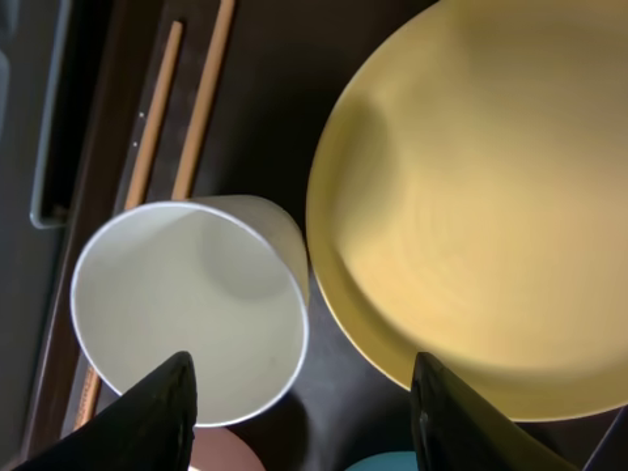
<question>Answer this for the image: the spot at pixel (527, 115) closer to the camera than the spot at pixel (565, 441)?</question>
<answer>yes</answer>
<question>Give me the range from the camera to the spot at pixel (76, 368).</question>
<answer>The distance from the camera to the spot at pixel (76, 368) is 23.5 cm.</answer>
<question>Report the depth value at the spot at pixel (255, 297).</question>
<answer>Judging by eye, the spot at pixel (255, 297) is 21.5 cm from the camera.</answer>
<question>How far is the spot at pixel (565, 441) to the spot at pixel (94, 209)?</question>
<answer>The spot at pixel (565, 441) and the spot at pixel (94, 209) sit about 26.3 cm from each other.</answer>
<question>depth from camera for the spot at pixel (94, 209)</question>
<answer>The depth of the spot at pixel (94, 209) is 21.0 cm.</answer>
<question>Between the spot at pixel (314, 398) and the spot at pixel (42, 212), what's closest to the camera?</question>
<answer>Between the spot at pixel (314, 398) and the spot at pixel (42, 212), the one more in the foreground is the spot at pixel (42, 212).</answer>
